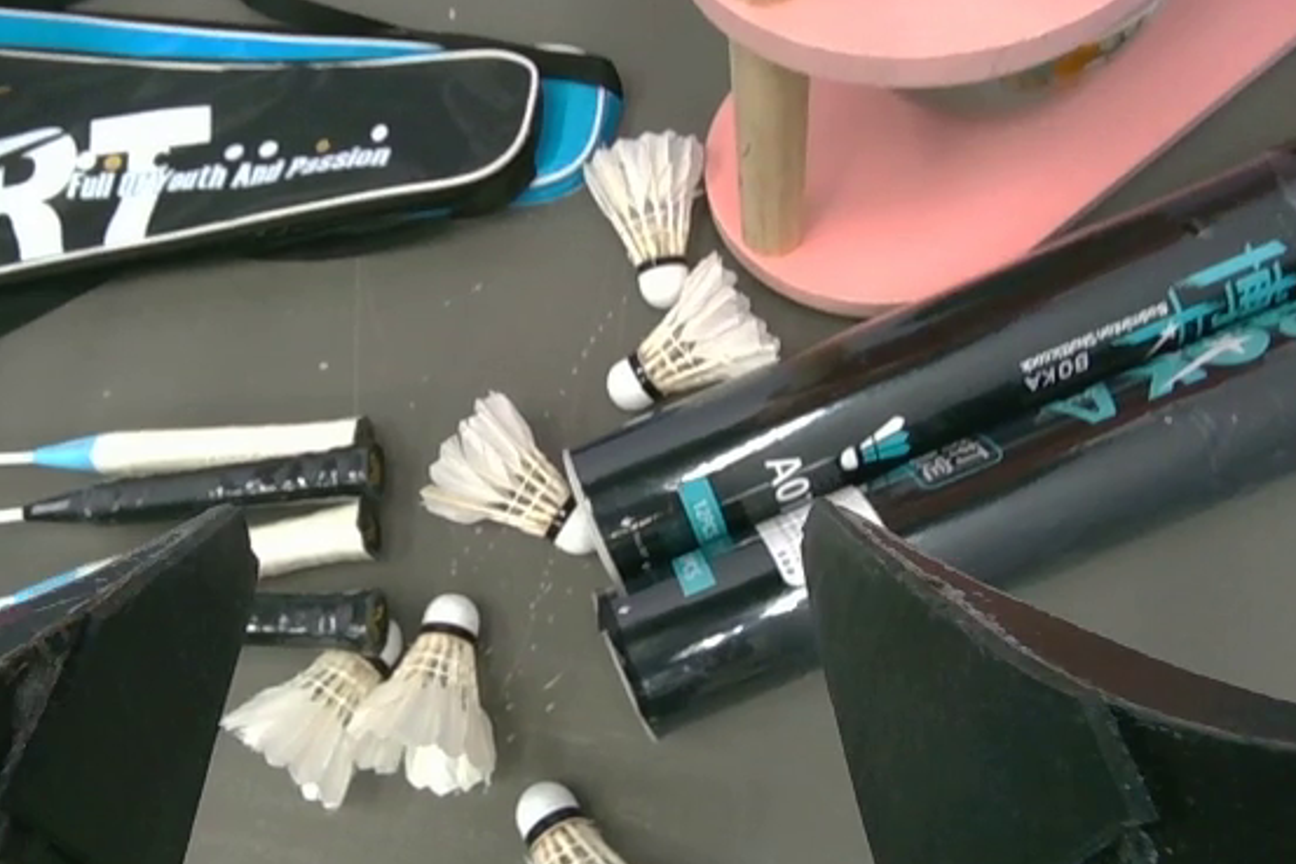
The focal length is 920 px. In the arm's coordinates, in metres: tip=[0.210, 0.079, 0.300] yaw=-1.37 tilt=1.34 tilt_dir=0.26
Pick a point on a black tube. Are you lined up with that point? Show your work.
Black tube: pixel (1149, 282)
Spot straight below the gripper: (679, 715)
Gap right in the image: about 0.208 m
Gap up in the image: about 0.166 m
Image right, in the arm's axes = (cos(yaw), sin(yaw)) = (cos(-1.37), sin(-1.37)) = (0.199, -0.980)
Image up, in the arm's axes = (-sin(yaw), cos(yaw)) = (0.980, 0.199)
Move = gap right * image right + gap up * image up = 0.208 * (0.199, -0.980) + 0.166 * (0.980, 0.199) = (0.204, -0.171) m
New position = tip + move = (0.210, 0.079) + (0.204, -0.171) = (0.414, -0.092) m
Distance to move = sqrt(0.204^2 + (-0.171)^2) = 0.266 m
Lined up (within 0.02 m)? 0.266 >= 0.02, so no
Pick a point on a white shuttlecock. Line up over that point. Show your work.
White shuttlecock: pixel (643, 179)
Spot straight below the gripper: (679, 715)
Gap right in the image: about -0.003 m
Gap up in the image: about 0.260 m
Image right, in the arm's axes = (cos(yaw), sin(yaw)) = (cos(-1.37), sin(-1.37)) = (0.199, -0.980)
Image up, in the arm's axes = (-sin(yaw), cos(yaw)) = (0.980, 0.199)
Move = gap right * image right + gap up * image up = -0.003 * (0.199, -0.980) + 0.260 * (0.980, 0.199) = (0.254, 0.055) m
New position = tip + move = (0.210, 0.079) + (0.254, 0.055) = (0.464, 0.134) m
Distance to move = sqrt(0.254^2 + 0.055^2) = 0.260 m
Lined up to begin with (within 0.02 m)? 0.260 >= 0.02, so no
